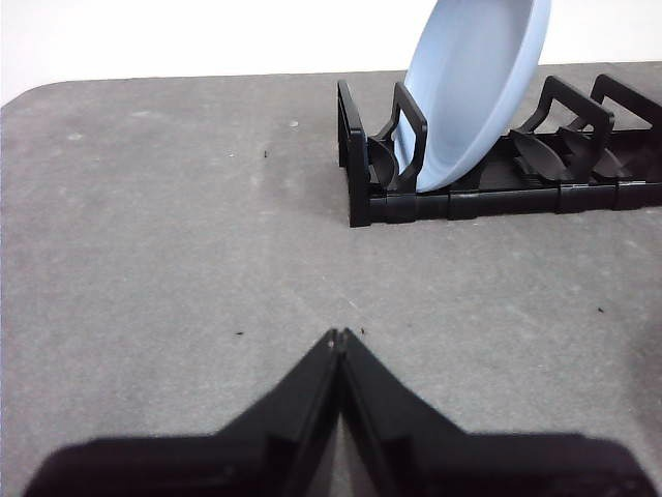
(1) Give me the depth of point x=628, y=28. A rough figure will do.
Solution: Approximately 70 cm
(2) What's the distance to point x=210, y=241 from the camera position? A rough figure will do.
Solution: Approximately 36 cm
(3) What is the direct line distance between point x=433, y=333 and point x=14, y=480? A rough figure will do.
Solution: Approximately 22 cm
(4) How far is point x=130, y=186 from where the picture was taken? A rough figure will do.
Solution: Approximately 43 cm
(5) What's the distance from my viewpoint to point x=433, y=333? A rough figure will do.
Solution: Approximately 28 cm
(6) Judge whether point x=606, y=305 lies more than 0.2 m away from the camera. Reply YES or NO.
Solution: YES
